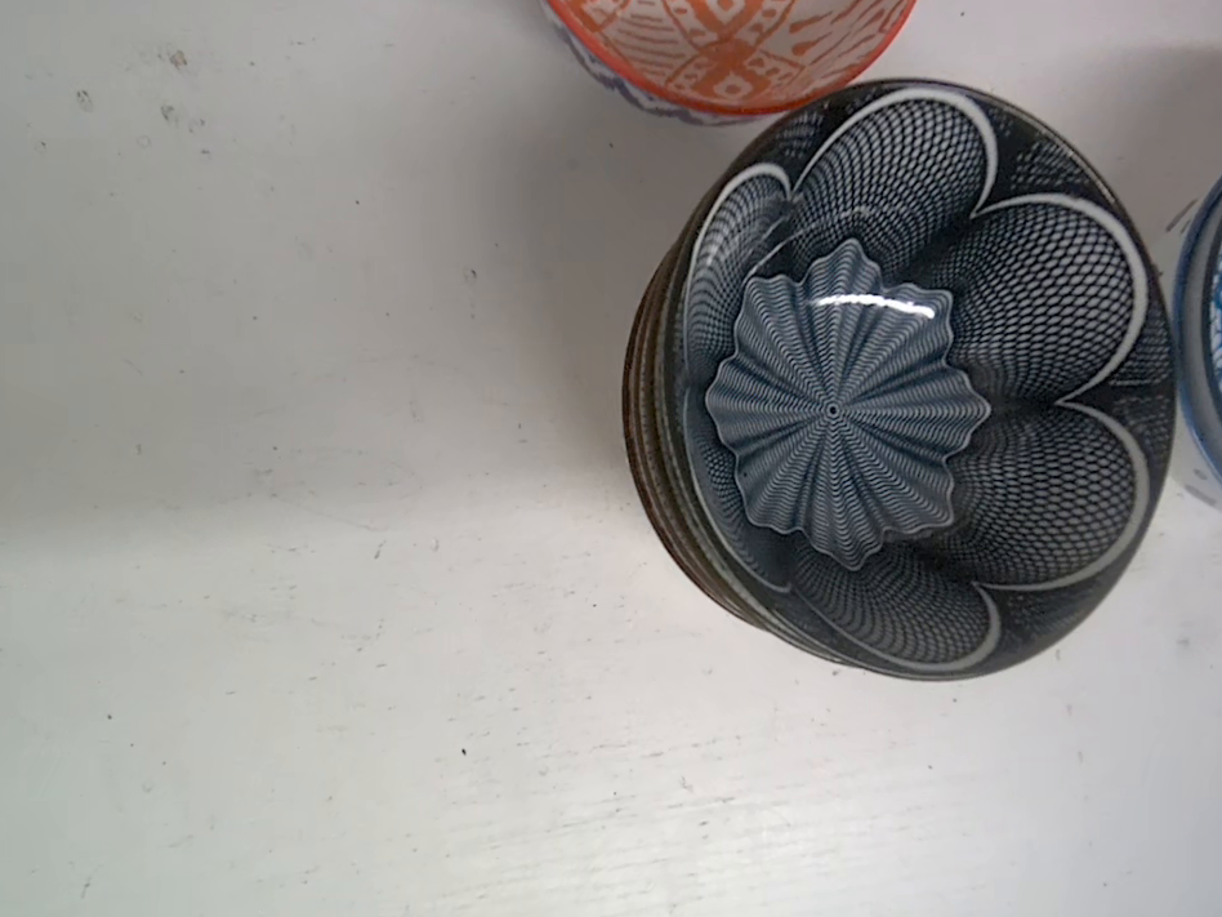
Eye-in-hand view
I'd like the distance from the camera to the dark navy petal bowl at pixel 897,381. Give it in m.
0.220 m
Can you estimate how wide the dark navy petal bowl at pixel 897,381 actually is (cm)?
11.5 cm
